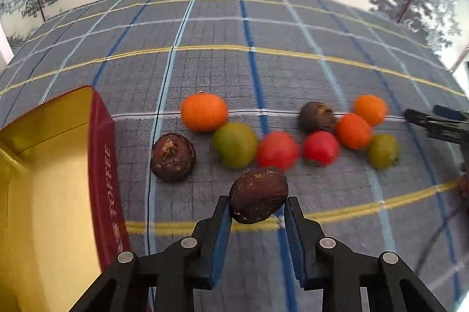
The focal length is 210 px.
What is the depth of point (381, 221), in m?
0.16
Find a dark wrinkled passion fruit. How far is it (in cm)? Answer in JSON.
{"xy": [316, 116], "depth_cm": 19.0}
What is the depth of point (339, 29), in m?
0.35
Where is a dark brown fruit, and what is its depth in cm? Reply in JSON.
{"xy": [258, 193], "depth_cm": 10.6}
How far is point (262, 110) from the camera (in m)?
0.21
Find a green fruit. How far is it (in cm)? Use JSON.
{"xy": [235, 141], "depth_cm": 15.9}
